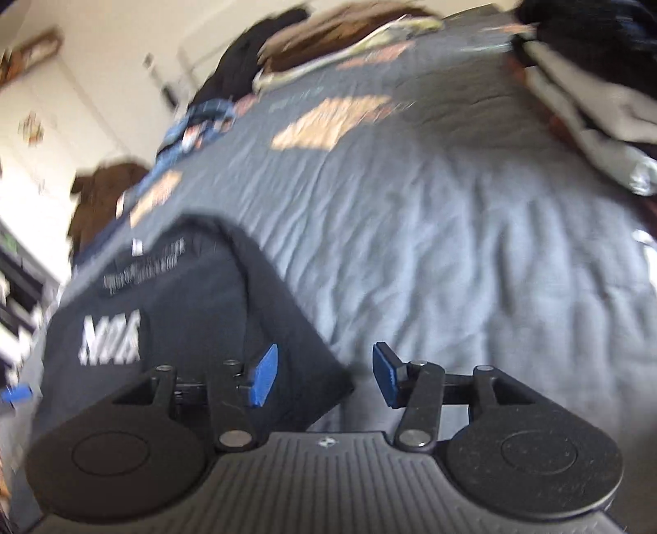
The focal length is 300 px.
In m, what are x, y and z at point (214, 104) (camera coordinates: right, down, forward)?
(-0.433, -0.677, 1.010)

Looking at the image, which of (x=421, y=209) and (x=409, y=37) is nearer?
(x=421, y=209)

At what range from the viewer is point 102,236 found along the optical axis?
735 mm

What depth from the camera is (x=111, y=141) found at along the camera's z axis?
6.360 ft

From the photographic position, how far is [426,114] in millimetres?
386

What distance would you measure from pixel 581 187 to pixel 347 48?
1011mm

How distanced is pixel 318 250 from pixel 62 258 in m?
2.31

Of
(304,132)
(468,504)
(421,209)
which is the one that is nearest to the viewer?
(468,504)

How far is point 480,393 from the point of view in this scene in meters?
0.07

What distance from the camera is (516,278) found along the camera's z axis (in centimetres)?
17.0

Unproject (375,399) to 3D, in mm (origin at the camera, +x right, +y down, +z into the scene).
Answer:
(29, 70, 165)

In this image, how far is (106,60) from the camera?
1.35 metres

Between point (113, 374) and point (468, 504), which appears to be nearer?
point (468, 504)

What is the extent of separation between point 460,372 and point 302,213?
0.24 meters

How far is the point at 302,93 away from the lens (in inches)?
32.99

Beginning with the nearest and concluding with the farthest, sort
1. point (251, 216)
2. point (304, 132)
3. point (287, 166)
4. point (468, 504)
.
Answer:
point (468, 504) → point (251, 216) → point (287, 166) → point (304, 132)

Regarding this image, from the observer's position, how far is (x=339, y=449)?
0.181 feet

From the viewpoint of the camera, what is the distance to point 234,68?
3.160 feet

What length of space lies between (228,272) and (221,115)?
923mm

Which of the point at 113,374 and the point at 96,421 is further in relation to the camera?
the point at 113,374

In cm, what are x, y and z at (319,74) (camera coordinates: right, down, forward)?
(-1.8, -71.5, 91.5)

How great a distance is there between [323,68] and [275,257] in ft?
3.12

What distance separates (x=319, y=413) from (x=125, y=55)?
2.38 m
